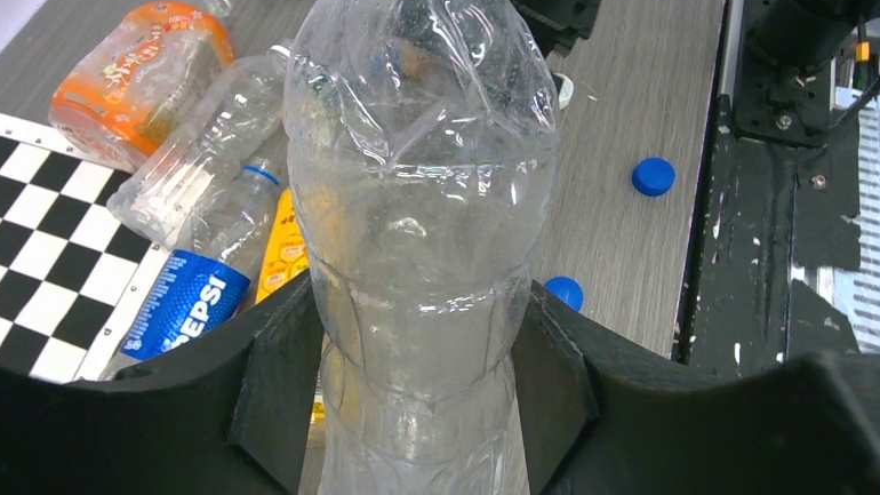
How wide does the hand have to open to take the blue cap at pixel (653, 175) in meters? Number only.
0.033

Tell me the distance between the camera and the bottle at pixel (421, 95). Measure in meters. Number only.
0.088

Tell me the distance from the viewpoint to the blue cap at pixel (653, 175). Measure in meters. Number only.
0.387

